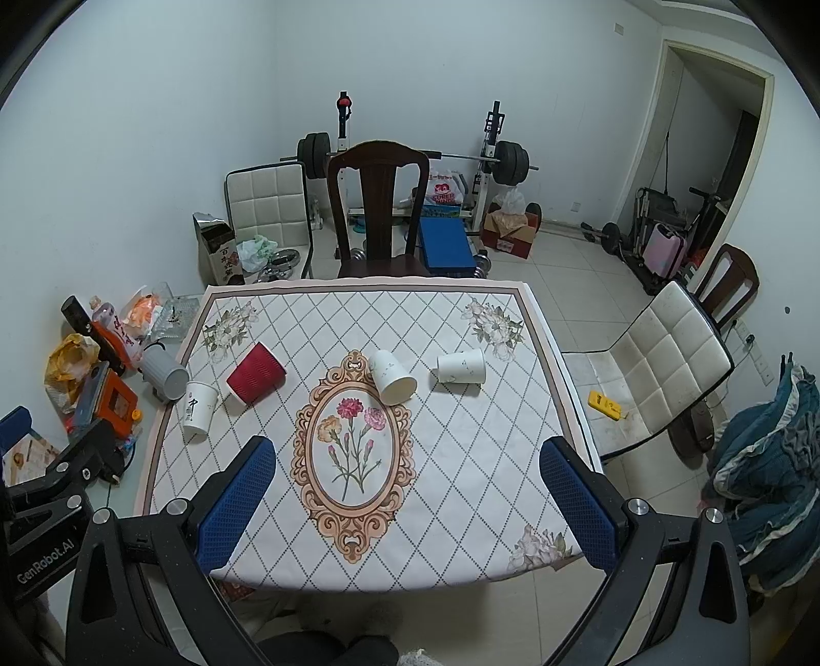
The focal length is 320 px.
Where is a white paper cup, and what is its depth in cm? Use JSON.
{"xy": [394, 382], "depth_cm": 54.5}
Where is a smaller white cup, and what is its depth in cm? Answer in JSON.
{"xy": [200, 396], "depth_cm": 50.3}
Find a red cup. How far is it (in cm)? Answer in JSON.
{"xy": [257, 373], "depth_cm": 54.1}
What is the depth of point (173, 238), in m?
0.87
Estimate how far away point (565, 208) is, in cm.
243.7
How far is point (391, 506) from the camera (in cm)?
46.8
